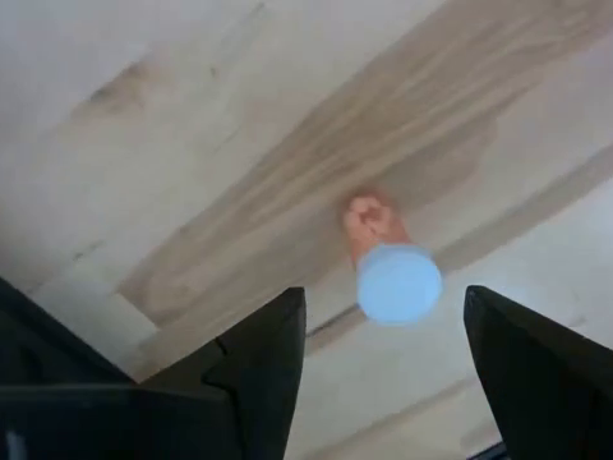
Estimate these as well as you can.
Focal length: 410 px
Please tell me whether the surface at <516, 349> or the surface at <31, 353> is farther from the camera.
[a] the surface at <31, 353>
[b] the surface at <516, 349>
a
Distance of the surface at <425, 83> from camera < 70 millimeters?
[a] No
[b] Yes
a
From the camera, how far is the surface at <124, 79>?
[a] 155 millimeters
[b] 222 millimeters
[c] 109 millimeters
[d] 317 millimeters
a
